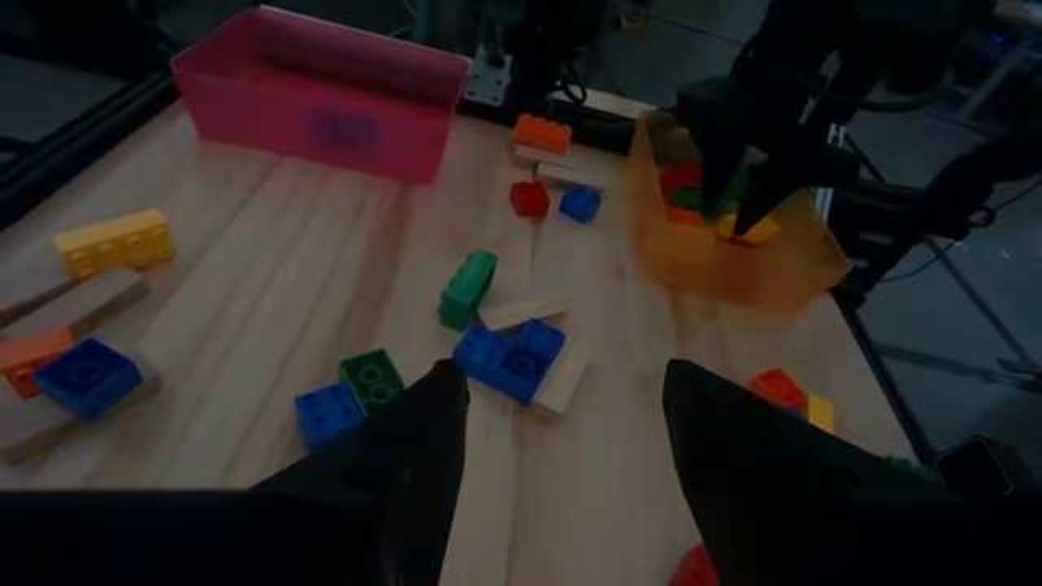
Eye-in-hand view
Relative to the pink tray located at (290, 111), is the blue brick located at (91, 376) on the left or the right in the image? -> Left
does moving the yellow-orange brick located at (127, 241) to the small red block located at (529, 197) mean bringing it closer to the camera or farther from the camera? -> Farther
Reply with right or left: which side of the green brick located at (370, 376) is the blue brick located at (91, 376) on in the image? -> Left
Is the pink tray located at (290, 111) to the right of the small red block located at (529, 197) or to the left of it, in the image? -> Left
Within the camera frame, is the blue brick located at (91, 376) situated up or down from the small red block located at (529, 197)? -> Down
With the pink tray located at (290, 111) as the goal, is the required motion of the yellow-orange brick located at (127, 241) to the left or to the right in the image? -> Right
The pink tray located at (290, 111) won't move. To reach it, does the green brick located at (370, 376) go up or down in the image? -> Up
